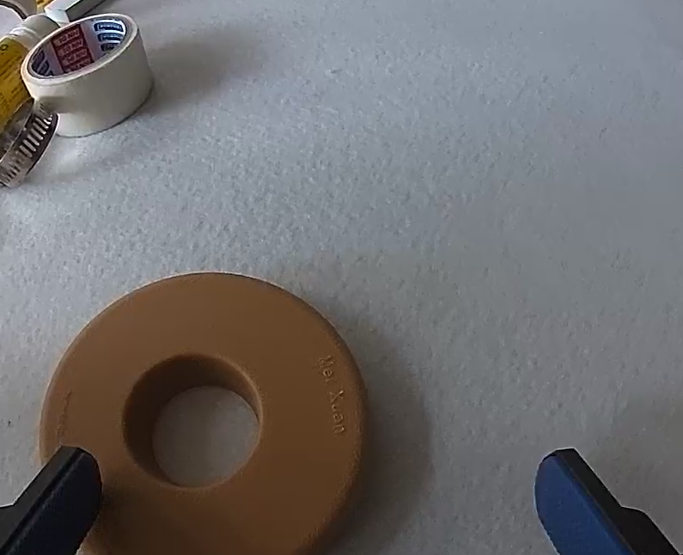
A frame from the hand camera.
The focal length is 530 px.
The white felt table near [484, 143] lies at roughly 7.4 inches from the camera.
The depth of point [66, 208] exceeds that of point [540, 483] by 2.6 inches.
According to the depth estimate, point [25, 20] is 7.6 inches from the camera.
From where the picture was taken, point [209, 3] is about 9.7 inches away.
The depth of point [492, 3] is 9.8 inches.
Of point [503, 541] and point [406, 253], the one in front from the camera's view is point [503, 541].
